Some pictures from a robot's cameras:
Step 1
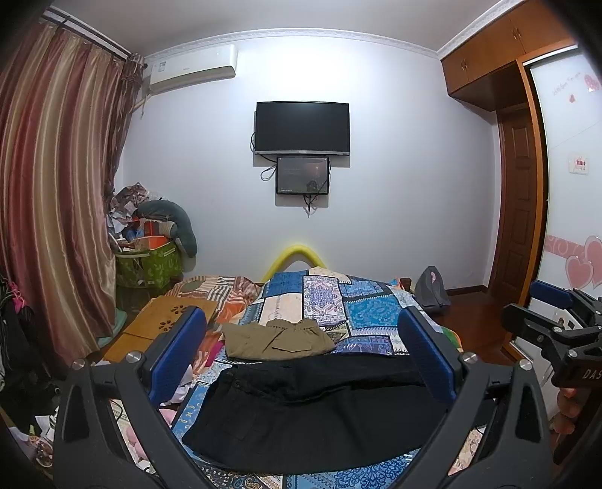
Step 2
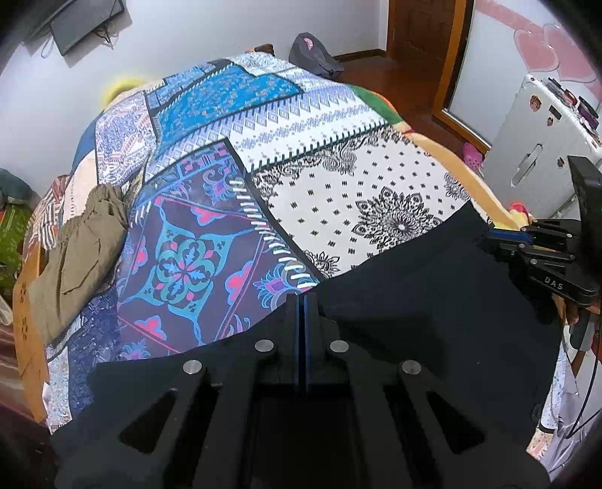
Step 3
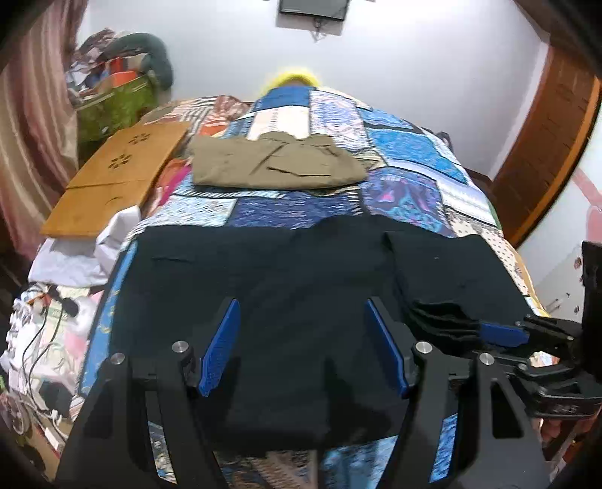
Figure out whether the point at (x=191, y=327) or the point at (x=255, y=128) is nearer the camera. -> The point at (x=191, y=327) is closer to the camera.
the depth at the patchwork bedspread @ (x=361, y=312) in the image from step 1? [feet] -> The depth is 2.8 feet.
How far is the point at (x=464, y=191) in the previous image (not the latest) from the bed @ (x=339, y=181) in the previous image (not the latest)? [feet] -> It's about 0.6 feet.
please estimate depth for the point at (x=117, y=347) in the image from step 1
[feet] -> 1.9 feet, roughly.
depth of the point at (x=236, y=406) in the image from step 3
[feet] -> The depth is 0.4 feet.
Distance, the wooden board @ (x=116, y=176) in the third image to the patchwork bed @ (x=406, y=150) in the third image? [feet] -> The distance is about 2.5 feet.
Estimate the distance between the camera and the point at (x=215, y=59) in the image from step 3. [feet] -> Estimated at 3.5 feet.
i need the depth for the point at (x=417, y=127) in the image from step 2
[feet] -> Approximately 3.5 feet.
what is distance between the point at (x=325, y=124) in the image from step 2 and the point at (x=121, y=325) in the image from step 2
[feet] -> It comes to 1.1 feet.
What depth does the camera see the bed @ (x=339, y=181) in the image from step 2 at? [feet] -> That's 0.8 feet.
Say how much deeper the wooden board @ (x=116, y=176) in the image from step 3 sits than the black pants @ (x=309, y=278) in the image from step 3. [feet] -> Looks like 0.7 feet.
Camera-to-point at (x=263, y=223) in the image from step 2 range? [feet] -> Roughly 0.7 feet.
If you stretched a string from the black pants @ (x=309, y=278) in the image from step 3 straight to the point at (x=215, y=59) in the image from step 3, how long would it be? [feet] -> I'd say 5.3 feet.
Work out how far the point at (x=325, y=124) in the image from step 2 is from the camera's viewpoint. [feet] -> Looks like 1.0 feet.
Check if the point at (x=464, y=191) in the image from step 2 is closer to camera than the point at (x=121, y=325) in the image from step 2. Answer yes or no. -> no
